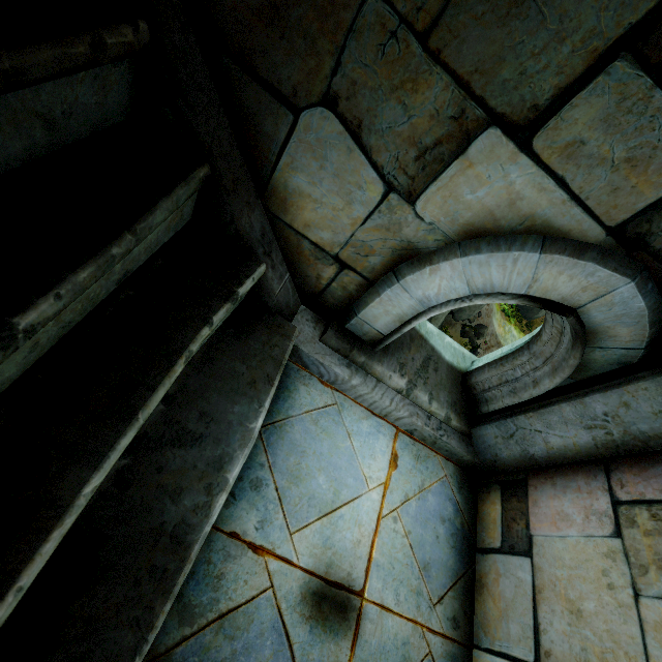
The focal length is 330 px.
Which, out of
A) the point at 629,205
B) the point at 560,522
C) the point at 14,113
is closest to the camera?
the point at 14,113

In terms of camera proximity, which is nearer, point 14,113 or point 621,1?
point 14,113

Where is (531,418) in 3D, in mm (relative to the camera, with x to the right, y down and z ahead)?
(1118, 488, 1850)

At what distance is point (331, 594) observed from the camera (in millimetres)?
1487

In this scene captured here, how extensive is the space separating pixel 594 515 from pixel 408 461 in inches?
35.7

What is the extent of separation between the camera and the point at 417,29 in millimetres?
1002

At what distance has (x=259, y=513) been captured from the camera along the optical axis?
1.49 m

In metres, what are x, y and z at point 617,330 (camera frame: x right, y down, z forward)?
(1.26, 0.00, 1.46)

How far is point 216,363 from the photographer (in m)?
1.44

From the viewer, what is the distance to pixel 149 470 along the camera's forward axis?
1138 millimetres

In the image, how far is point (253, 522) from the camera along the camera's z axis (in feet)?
4.80

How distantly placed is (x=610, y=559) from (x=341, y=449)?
1.27m

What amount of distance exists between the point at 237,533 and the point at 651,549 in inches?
67.5

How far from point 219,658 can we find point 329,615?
47 cm

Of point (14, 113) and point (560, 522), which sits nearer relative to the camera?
point (14, 113)

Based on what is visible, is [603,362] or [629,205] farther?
[603,362]

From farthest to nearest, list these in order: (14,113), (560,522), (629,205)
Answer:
(560,522) → (629,205) → (14,113)

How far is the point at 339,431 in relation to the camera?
1883 mm

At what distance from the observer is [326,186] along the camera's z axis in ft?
4.77

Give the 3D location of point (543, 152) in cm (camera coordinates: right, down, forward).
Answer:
(72, -60, 112)

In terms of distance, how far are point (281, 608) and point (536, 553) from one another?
1.30m

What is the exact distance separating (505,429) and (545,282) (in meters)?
0.99

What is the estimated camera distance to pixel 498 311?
25.2m
